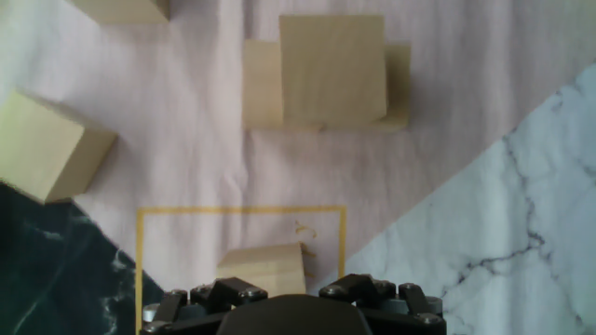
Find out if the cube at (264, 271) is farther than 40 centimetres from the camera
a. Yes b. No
b

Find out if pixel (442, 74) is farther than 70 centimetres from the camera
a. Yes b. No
b

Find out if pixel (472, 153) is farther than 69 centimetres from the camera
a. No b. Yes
a

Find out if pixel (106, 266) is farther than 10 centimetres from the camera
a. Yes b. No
a

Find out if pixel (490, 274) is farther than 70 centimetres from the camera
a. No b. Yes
a

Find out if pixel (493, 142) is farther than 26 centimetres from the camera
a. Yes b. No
a

